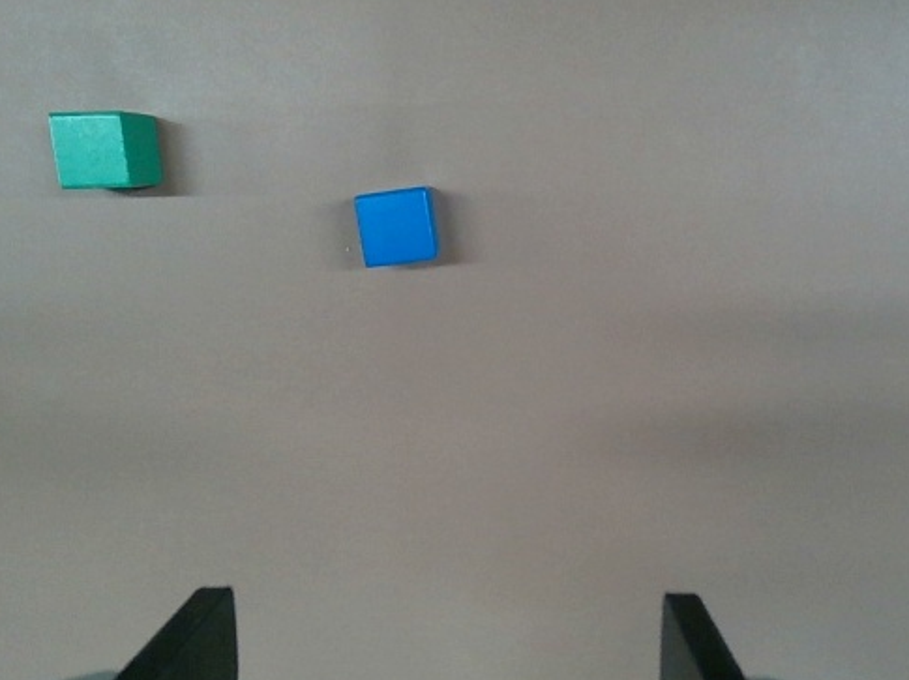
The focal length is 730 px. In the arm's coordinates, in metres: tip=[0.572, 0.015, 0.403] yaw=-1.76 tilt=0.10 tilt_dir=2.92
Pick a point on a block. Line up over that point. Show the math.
Block: at (107, 150)
Where the gripper would land: (486, 310)
Gap right in the image ≈ -0.250 m
Gap up in the image ≈ 0.121 m
Image right, in the arm's axes = (cos(yaw), sin(yaw)) = (cos(-1.76), sin(-1.76)) = (-0.188, -0.982)
Image up, in the arm's axes = (-sin(yaw), cos(yaw)) = (0.982, -0.188)
Move = gap right × image right + gap up × image up = -0.250 × (-0.188, -0.982) + 0.121 × (0.982, -0.188) = (0.166, 0.223) m
Goal = tip + move = (0.572, 0.015) + (0.166, 0.223) = (0.738, 0.238) m
Distance to move = √(0.166² + 0.223²) = 0.278 m
Lined up before the move (within 0.02 m)? 0.278 ≥ 0.02, so no
